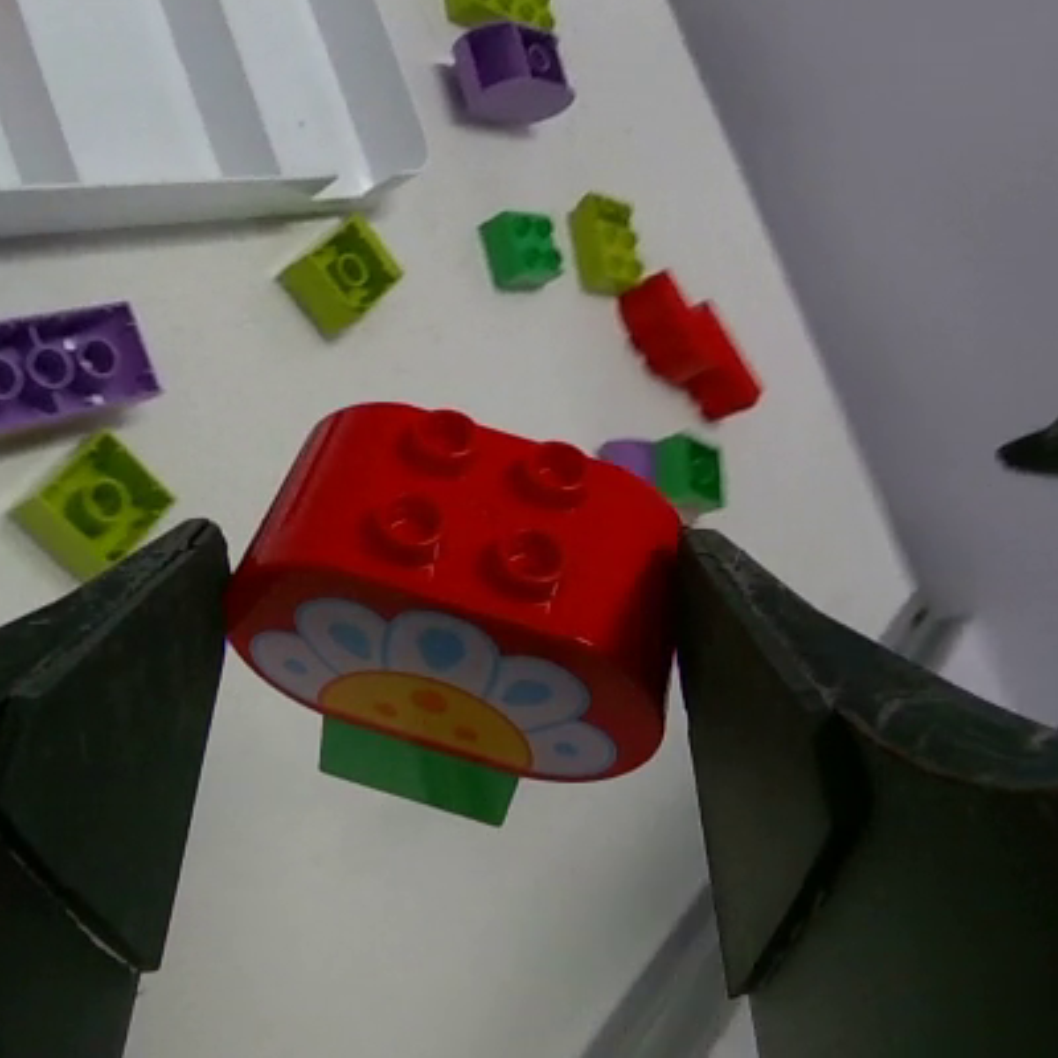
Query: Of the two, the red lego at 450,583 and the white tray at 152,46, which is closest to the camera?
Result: the red lego
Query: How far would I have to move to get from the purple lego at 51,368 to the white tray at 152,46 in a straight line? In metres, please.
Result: about 0.145 m
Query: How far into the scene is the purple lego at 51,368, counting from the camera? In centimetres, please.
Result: about 31.2 cm
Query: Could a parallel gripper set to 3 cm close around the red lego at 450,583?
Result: nope
